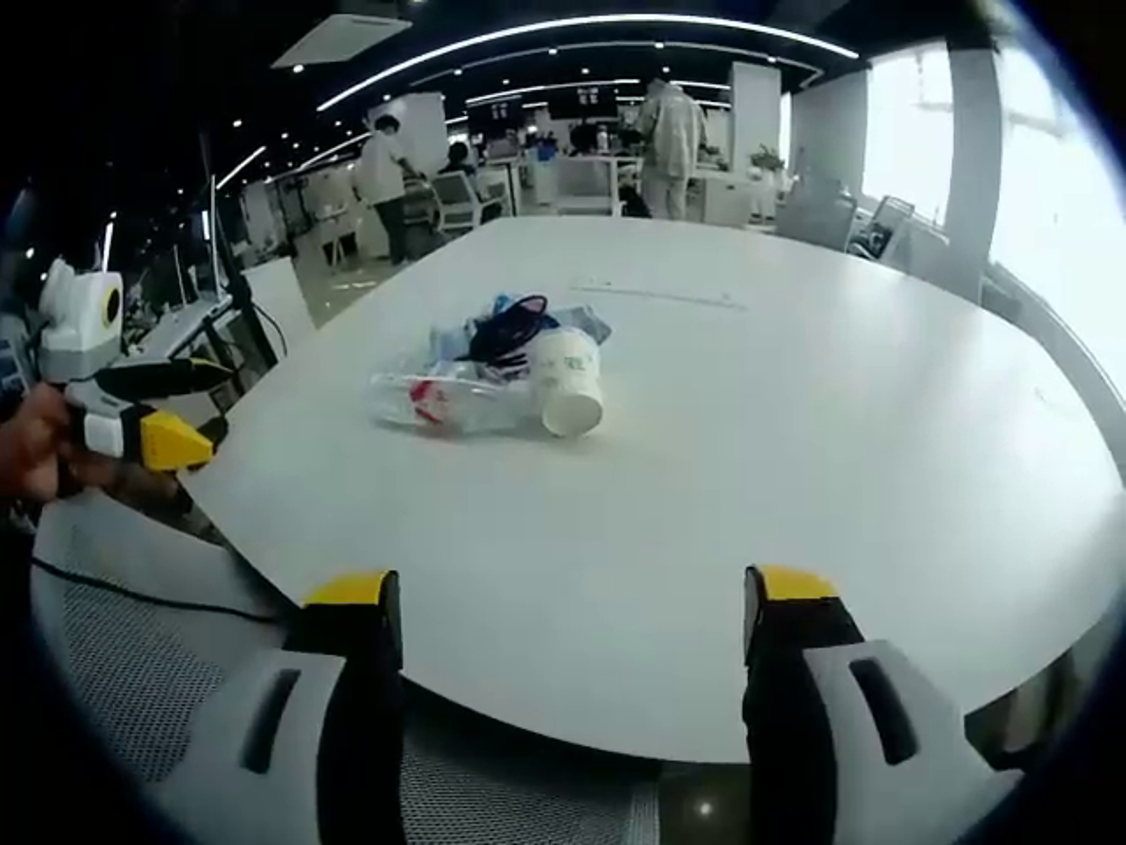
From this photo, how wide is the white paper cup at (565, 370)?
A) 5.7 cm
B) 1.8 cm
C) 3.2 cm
A) 5.7 cm
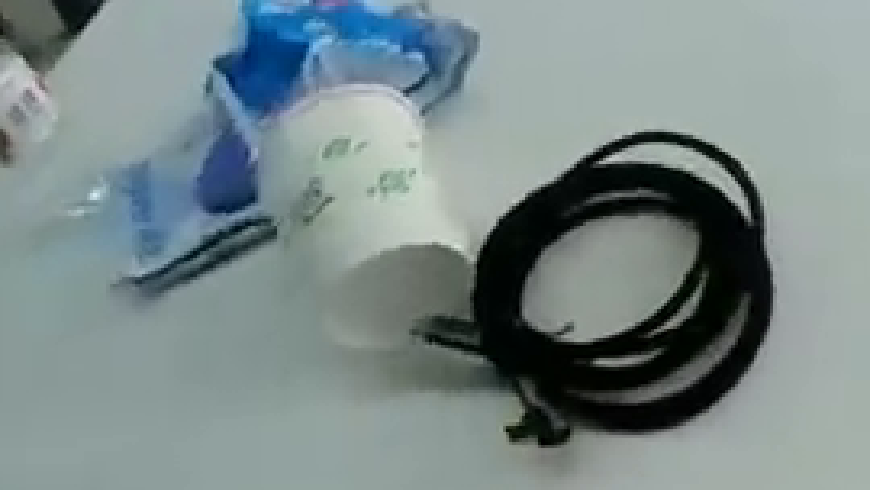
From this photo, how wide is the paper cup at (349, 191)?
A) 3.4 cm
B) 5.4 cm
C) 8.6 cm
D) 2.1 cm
B) 5.4 cm
